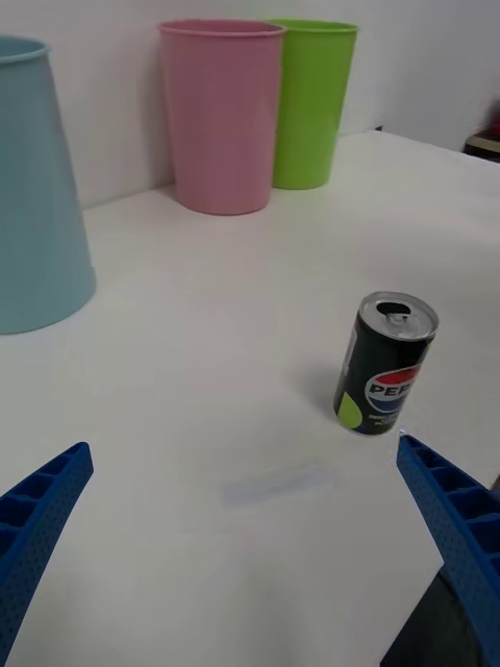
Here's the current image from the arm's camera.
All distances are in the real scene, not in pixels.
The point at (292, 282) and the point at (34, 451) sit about 313 mm from each other.
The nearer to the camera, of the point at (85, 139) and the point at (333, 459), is the point at (333, 459).
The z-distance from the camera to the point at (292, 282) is 481 mm.
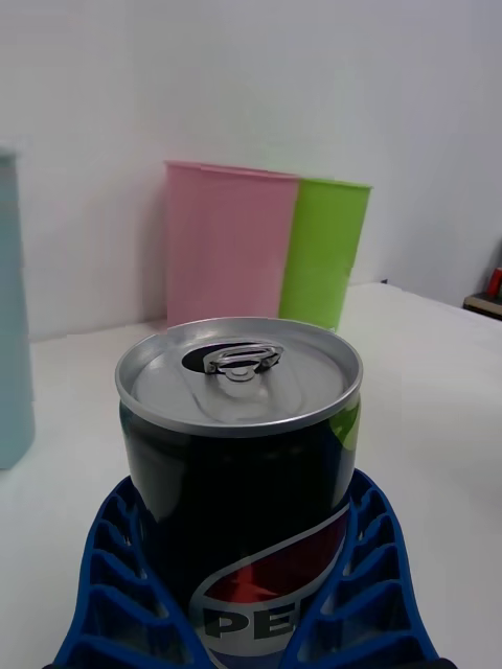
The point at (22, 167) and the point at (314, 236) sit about 353 mm from each other.
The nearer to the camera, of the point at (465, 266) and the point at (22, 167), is the point at (22, 167).
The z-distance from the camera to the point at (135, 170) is 506 mm.
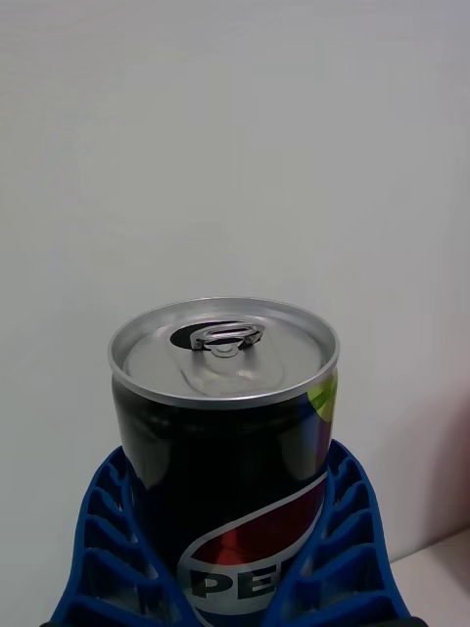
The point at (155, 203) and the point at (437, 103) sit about 202 mm from each other.
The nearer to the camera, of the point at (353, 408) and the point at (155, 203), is the point at (155, 203).
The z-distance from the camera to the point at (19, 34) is 182 mm.
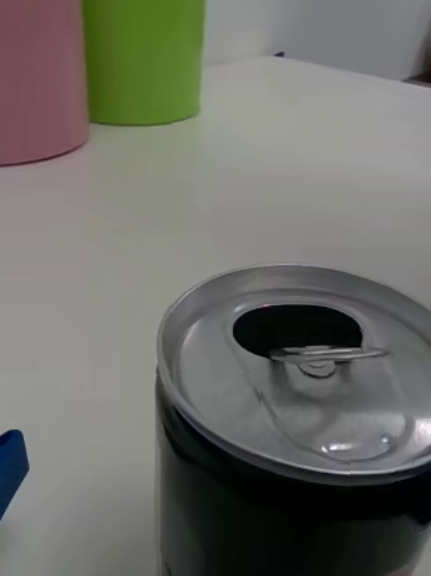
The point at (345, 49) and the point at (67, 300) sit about 972 mm from each other.
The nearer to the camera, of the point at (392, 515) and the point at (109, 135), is the point at (392, 515).
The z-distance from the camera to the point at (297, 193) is 411 mm.
